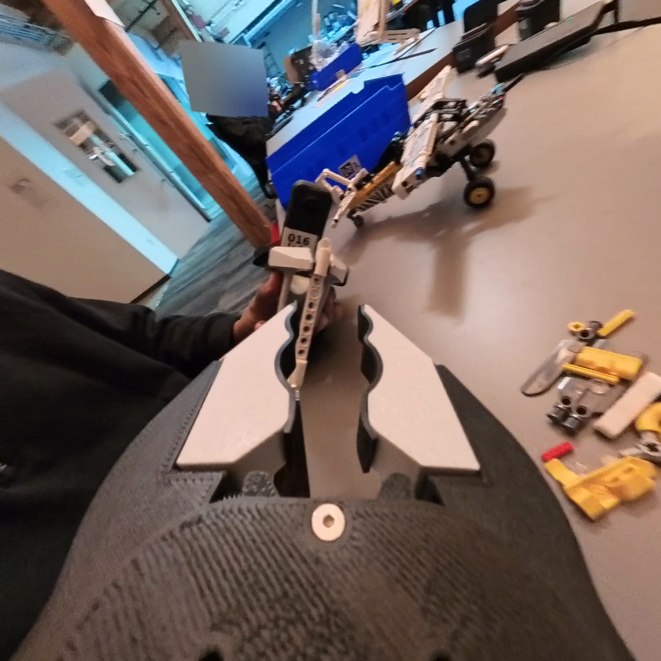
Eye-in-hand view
I'm trying to tell which is farther from the camera, the point at (53, 54) or the point at (471, 207).
point at (53, 54)
Compute the depth difference, the point at (114, 40) minus the point at (136, 428). (in millimeters) Just the number.
1030
Which one's further back, the point at (258, 481) or the point at (216, 366)?
point at (216, 366)
